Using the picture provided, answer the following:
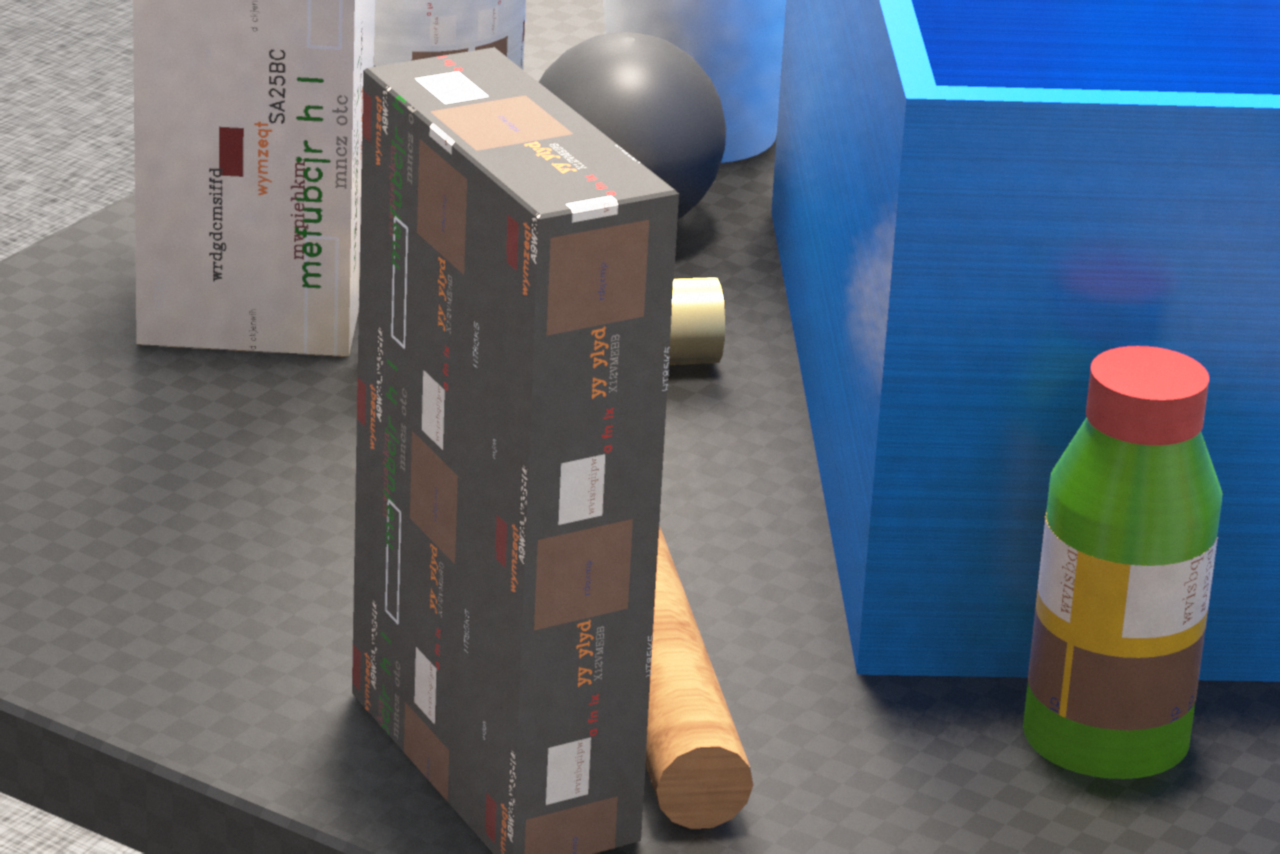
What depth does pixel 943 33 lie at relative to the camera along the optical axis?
132.1cm

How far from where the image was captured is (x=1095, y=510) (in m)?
1.021

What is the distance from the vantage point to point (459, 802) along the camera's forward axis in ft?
3.343

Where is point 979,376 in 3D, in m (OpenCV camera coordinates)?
(0.089, -0.013, 1.052)

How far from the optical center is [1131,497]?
101.7 cm

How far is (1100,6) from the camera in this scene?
4.329ft

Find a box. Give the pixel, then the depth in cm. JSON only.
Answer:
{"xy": [509, 448], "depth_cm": 95.2}

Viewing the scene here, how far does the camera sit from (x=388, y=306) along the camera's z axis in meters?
1.000

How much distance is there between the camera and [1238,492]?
107.2cm

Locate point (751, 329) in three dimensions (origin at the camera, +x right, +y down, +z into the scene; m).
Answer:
(0.035, -0.031, 1.278)

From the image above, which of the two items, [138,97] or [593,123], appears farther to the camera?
[593,123]

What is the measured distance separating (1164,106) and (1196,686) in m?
0.155

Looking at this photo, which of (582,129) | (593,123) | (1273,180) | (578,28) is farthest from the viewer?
(578,28)

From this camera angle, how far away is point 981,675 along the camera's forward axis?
109.5cm

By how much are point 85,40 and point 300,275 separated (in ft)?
8.157

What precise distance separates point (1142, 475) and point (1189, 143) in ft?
0.281

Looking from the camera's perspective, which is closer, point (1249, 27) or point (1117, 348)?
point (1117, 348)

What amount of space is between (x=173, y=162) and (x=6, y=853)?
4.446 ft
